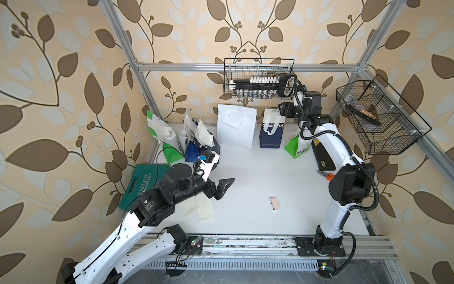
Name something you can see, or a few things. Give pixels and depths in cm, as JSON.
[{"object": "dark tool in basket", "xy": [363, 114], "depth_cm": 75.0}]
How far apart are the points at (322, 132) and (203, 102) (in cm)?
77.7
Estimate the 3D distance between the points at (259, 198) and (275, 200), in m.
0.076
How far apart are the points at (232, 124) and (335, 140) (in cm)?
58.9
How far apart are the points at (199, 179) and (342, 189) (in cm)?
42.1
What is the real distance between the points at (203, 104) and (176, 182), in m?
0.787
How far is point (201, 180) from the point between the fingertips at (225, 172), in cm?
11.8
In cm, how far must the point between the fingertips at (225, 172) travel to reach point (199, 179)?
11.9
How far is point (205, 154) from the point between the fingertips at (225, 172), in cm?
14.4
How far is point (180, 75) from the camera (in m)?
0.994
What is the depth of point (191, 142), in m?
0.901
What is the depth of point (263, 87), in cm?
86.8
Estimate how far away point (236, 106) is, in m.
0.996
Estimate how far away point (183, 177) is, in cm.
44.1
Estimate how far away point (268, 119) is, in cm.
96.8
